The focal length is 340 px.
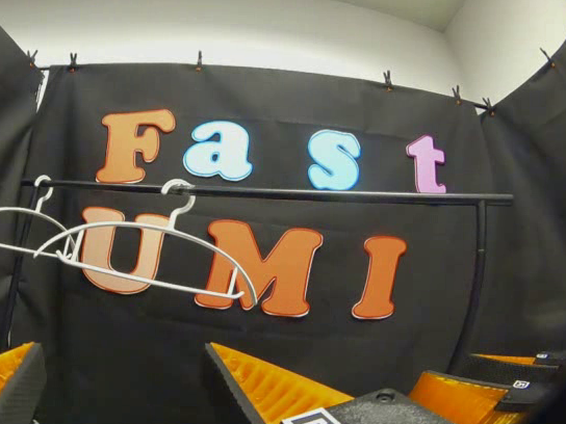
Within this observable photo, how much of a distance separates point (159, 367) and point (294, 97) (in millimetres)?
1128

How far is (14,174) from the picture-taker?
0.915m

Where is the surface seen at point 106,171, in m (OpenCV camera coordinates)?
(-0.594, -0.155, 1.005)

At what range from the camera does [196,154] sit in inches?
41.71

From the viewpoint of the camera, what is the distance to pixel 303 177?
42.01 inches

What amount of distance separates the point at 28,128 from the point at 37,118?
0.063 m

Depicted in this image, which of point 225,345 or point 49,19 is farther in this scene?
point 49,19

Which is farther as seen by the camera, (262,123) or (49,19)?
(49,19)

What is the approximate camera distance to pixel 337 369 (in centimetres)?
96.1

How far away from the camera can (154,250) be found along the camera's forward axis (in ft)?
3.203

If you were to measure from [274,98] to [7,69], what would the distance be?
1.019 meters

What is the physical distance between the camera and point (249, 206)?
102.4cm

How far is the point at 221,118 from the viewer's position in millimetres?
1103

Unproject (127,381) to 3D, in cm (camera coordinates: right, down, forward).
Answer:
(-42.9, 65.0, 87.6)

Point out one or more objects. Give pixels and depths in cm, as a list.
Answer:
- black rail (297,194): 50.7 cm

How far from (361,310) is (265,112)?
79.8 cm

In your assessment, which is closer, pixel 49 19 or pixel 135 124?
pixel 135 124

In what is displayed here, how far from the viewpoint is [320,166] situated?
3.539ft
